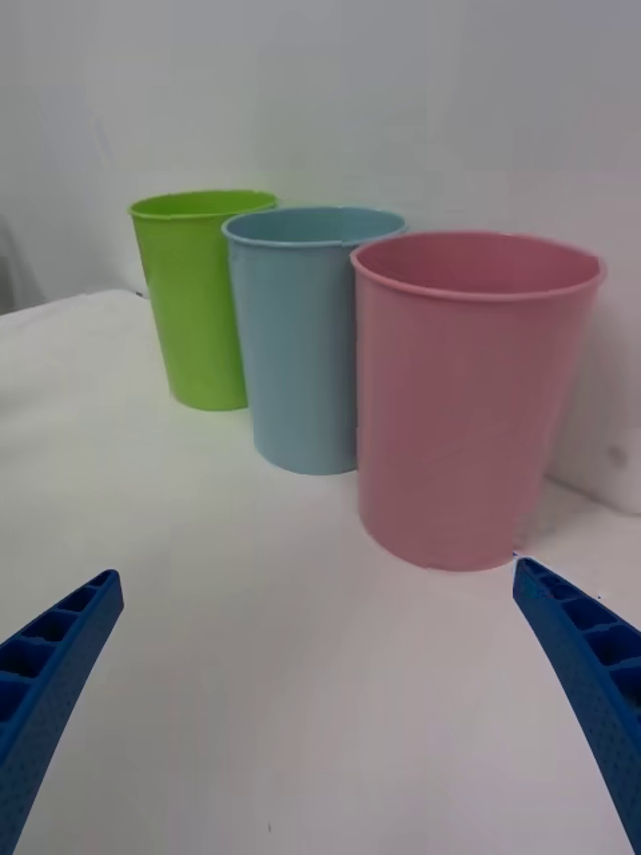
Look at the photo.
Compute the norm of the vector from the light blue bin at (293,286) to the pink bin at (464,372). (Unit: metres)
~0.164 metres
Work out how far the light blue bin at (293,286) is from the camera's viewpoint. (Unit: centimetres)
Around 41.2 centimetres.
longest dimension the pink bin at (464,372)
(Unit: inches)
around 10.3 inches
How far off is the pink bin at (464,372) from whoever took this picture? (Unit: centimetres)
That's 31.5 centimetres.
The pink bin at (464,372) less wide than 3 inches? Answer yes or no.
No.
